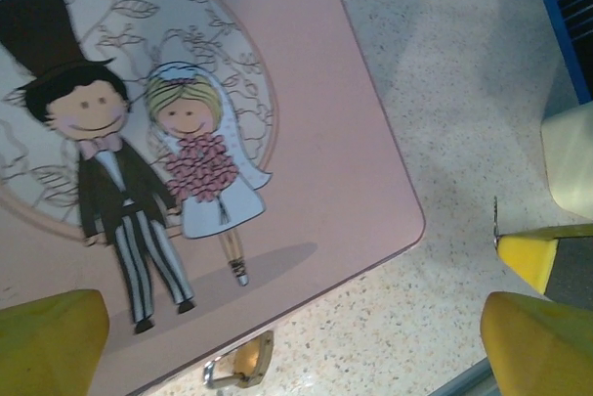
I need the approach-axis distance from the fingertips to the cartoon couple @ (75, 95). I need it in centimeters. Roughly is fine. Reply in plain English. Answer: 6cm along the approach axis.
Left of the end effector or right of it, where's the small brass padlock @ (253, 356)? Reply in plain English. Answer: Easy: left.
In camera terms, does the TCP go up or down to point at the small brass padlock @ (253, 356)? Reply in plain English. Answer: Nudge it down.
how much further forward from fingertips to the small brass padlock @ (253, 356)
I need it in centimeters. Roughly is fine. Reply in plain English. Answer: It's 7cm.
